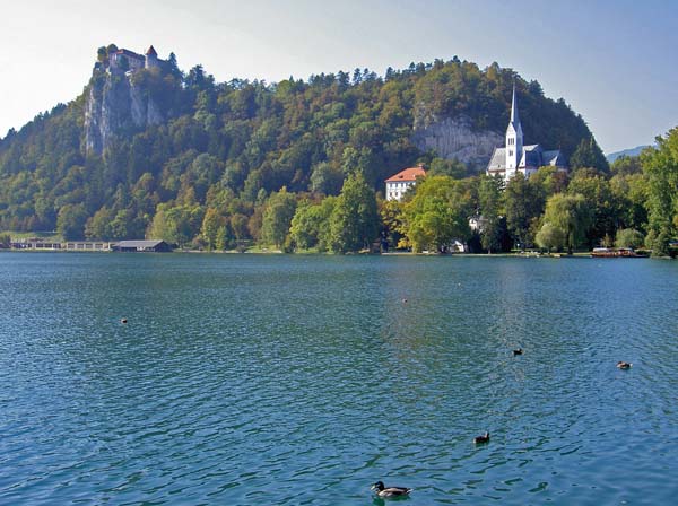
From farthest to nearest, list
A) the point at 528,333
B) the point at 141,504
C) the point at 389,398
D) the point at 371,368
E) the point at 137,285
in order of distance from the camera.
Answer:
the point at 137,285
the point at 528,333
the point at 371,368
the point at 389,398
the point at 141,504

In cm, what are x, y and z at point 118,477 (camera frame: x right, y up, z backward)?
(-567, -576, -1725)

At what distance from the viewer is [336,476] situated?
1730 cm

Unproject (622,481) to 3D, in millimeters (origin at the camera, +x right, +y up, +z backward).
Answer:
(7101, -5741, -16859)

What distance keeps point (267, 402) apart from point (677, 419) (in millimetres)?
13816

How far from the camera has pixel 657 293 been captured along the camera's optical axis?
6088cm

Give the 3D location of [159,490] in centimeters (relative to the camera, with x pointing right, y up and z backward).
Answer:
(-436, -579, -1636)

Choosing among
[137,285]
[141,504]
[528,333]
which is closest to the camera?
[141,504]

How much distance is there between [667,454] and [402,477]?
765 cm

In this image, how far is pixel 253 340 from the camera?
37.5 meters

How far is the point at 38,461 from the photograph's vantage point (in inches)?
723

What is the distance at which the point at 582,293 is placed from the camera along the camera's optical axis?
6225 cm

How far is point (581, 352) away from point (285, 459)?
19.9 metres

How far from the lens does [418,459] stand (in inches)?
727

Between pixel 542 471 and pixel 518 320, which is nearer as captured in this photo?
pixel 542 471

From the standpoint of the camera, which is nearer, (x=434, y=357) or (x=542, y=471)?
(x=542, y=471)

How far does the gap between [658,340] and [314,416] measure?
22872 mm

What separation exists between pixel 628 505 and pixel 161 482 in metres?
11.2

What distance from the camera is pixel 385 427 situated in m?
21.3

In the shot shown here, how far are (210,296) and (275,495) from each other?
157ft

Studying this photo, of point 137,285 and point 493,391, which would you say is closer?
point 493,391

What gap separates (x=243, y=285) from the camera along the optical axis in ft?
250

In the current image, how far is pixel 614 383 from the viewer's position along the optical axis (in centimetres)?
2678
